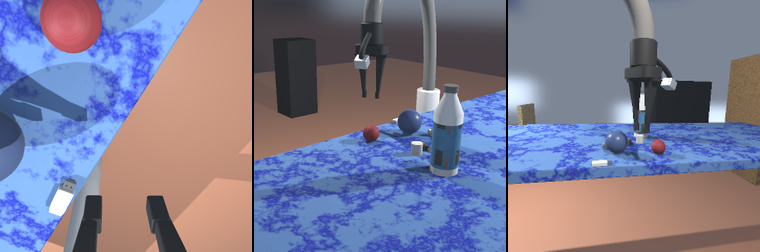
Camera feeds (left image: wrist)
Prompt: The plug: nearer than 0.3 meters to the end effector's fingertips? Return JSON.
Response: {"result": true}

